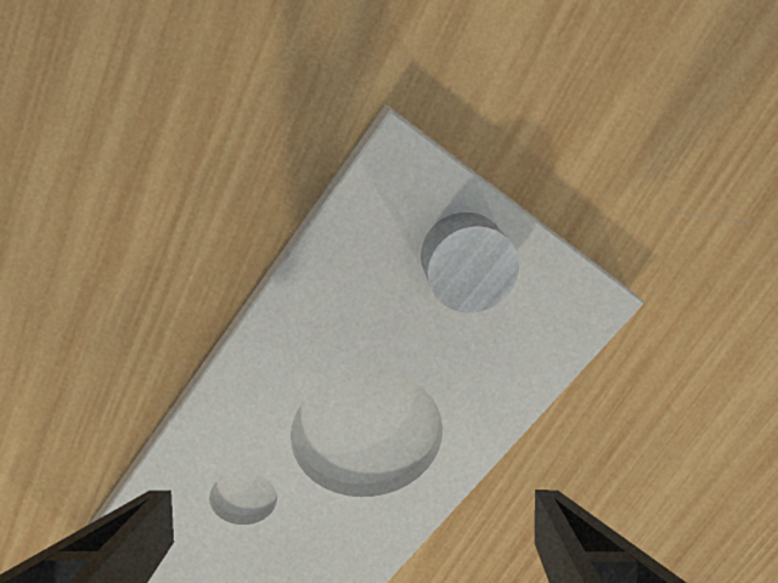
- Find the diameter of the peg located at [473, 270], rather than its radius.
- 2 centimeters
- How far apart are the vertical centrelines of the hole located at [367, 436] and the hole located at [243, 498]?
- 4 centimeters
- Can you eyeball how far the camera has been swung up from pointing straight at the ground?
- 23°
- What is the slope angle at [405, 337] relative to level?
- 0°
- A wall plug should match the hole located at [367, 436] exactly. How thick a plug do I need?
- 4 centimeters
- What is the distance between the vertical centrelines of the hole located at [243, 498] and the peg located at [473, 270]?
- 9 centimeters
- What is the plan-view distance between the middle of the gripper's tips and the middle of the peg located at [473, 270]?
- 5 centimeters
